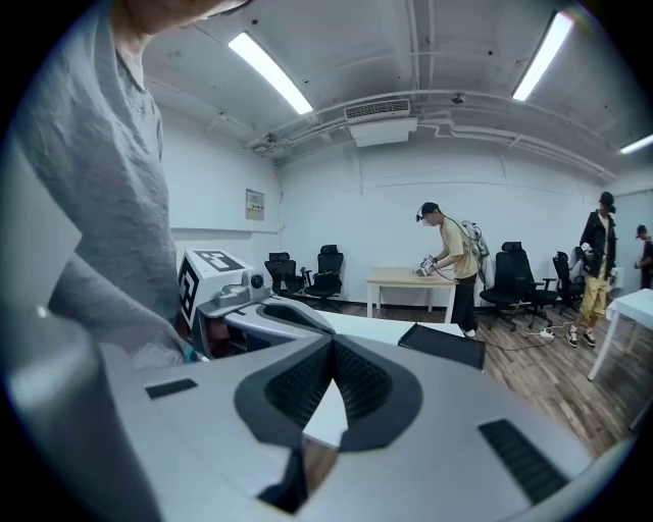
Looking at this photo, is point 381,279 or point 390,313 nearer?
point 381,279

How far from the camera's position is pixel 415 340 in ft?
1.309

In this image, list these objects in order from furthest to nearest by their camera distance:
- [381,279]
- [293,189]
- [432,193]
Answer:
[293,189], [432,193], [381,279]

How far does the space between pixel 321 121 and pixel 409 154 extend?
1.525 metres

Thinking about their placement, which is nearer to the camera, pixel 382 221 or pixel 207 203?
pixel 207 203

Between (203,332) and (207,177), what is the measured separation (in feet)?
8.312

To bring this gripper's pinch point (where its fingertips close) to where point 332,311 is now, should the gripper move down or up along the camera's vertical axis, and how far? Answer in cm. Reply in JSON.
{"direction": "down", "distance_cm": 79.8}

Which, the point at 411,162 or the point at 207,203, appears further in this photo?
the point at 411,162

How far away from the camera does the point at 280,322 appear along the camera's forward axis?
0.123 metres

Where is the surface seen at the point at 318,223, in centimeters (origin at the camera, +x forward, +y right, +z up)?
(281.6, -20.5, 65.9)

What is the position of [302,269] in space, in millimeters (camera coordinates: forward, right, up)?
(2748, -494, -190)

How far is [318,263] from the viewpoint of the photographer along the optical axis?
272.0 cm

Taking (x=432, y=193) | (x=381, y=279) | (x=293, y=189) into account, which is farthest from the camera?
(x=293, y=189)

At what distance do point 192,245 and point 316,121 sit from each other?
8.410 feet

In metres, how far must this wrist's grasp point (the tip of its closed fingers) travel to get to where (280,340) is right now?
0.034

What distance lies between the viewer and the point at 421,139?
1.988 meters

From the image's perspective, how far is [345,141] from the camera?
7.897ft

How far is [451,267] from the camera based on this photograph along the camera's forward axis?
2.045 metres

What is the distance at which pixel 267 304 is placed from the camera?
164mm

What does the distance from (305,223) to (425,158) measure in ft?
7.964

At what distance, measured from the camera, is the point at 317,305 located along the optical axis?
2.709 m

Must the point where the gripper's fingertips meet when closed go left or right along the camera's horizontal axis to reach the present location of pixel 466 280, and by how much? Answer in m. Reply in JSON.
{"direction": "right", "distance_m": 1.347}

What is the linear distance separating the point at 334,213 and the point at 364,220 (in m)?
0.565

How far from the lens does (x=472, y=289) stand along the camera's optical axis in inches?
46.45

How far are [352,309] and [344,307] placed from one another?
0.530 ft

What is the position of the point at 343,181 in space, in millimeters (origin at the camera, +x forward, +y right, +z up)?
(2575, 239, 1378)

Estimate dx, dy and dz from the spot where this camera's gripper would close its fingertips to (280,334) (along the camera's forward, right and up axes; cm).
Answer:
(0.4, -3.2, -0.6)
